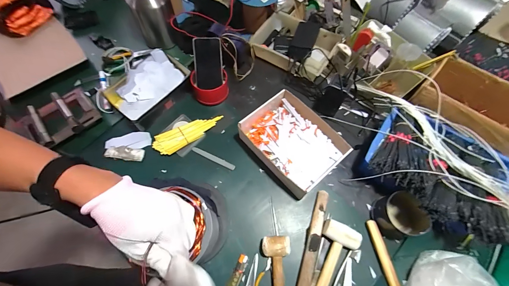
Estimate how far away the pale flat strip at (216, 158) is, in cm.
65.0
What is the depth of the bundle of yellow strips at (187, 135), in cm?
66.1
